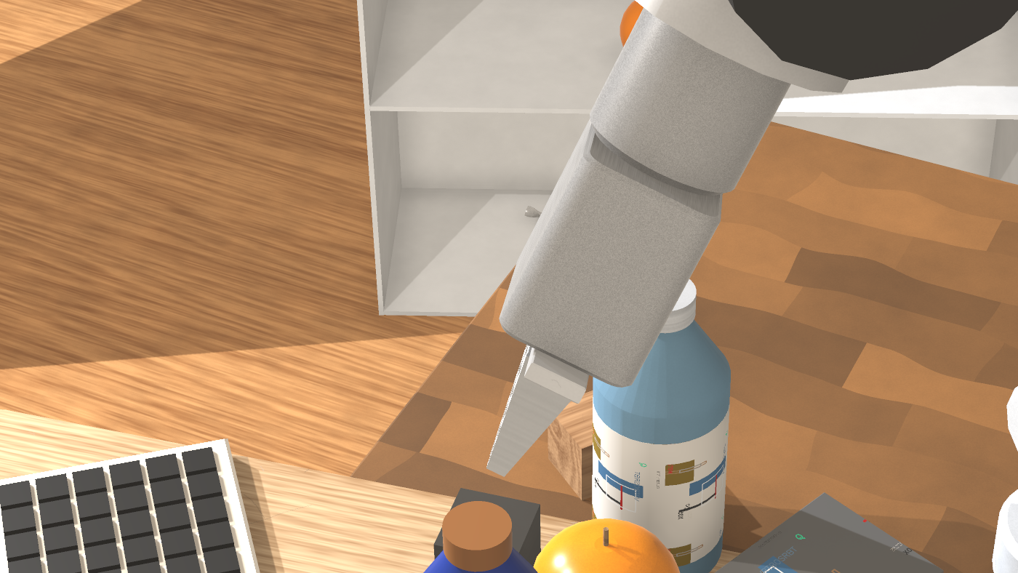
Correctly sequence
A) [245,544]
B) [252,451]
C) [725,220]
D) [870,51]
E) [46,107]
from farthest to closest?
[46,107] → [252,451] → [725,220] → [245,544] → [870,51]

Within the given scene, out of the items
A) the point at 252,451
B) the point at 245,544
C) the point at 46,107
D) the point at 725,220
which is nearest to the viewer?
the point at 245,544

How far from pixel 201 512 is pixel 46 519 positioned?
0.08 metres

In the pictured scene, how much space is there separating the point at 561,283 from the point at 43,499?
558mm

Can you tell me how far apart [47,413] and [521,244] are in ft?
1.87

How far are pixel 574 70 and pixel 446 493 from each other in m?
1.31

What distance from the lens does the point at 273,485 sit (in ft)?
4.10

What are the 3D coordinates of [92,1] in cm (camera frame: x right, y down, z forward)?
(-54.9, -37.7, 315.5)

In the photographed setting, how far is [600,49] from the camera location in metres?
2.54

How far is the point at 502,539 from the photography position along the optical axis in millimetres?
1019

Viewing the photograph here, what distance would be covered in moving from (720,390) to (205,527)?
0.27m

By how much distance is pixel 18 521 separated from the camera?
120.9 cm

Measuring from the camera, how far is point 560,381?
0.74 meters

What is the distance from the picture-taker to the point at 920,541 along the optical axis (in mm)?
1211

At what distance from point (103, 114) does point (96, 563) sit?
1824mm

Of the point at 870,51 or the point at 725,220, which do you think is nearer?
the point at 870,51

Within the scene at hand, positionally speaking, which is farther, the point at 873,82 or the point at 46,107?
the point at 46,107

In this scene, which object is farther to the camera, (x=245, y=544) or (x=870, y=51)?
(x=245, y=544)

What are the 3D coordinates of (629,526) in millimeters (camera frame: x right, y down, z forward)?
(57, 113, 1131)

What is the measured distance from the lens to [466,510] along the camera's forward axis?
1.03 m

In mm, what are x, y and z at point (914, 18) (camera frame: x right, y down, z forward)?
(118, -78, 695)

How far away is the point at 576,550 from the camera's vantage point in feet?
3.66

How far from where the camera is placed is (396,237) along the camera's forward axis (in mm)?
2736
